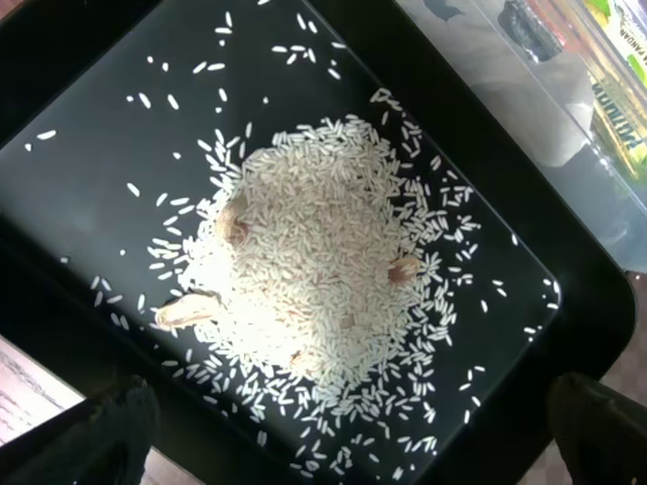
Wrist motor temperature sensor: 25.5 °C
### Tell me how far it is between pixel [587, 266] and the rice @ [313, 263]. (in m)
0.137

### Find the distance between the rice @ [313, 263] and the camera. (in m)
0.205

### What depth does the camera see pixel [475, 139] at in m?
0.198

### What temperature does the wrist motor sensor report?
25.5 °C

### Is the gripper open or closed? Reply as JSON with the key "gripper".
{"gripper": "open"}

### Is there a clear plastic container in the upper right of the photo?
Yes, part of a clear plastic container is visible there.

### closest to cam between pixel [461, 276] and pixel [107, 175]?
pixel [107, 175]

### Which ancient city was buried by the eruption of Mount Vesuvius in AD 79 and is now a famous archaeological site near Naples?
Pompeii was buried by that eruption.

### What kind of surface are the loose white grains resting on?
A black tray

